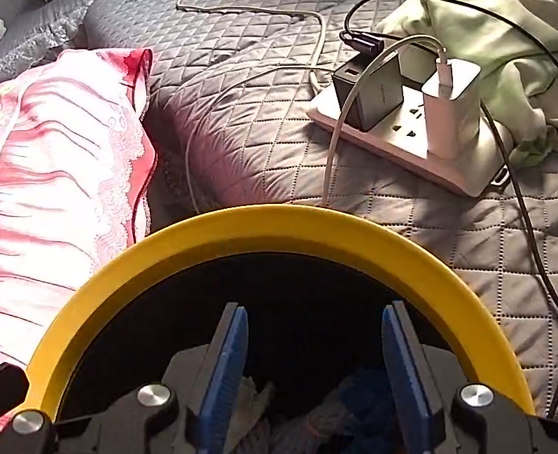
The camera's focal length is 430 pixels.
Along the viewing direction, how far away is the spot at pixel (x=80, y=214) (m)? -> 0.357 m
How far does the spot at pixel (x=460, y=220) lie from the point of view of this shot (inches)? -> 12.2 in
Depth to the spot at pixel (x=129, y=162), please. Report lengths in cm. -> 47.7 cm
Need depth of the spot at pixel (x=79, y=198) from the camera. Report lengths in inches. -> 14.4 in
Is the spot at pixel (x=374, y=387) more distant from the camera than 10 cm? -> yes
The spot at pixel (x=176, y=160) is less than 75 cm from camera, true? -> yes
